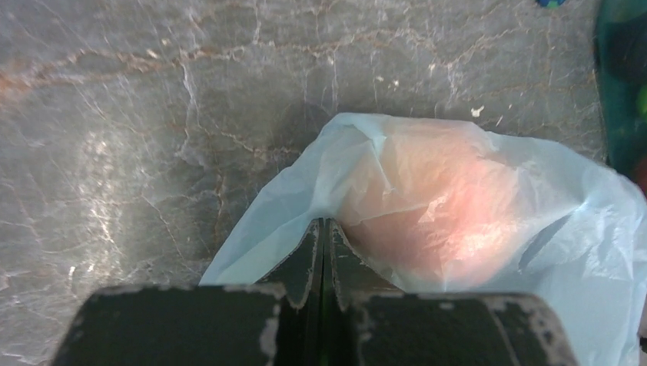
(1) Is the spot at (174,161) nearer the camera than the spot at (350,268), or is it the reverse?
Solution: the spot at (350,268)
(2) Depth to the spot at (45,139), please. Report lengths in meters.
Solution: roughly 0.128 metres
(3) the spot at (393,53) or the spot at (64,140) nearer to camera
Solution: the spot at (64,140)
(4) If I'm looking through this camera, how far away is the spot at (175,188)? Report lengths in meters.
Solution: roughly 0.150 metres
(5) What's the spatial distance between the spot at (174,161) and the spot at (175,188)? Report lengths in meters.
Solution: roughly 0.012 metres
(6) Distance of the spot at (480,39) from the lens? Report lengths in meters.
Solution: roughly 0.201 metres
(7) Measure the spot at (480,39) to the spot at (350,268), straight line. Report lengths in meters.
Solution: roughly 0.181 metres
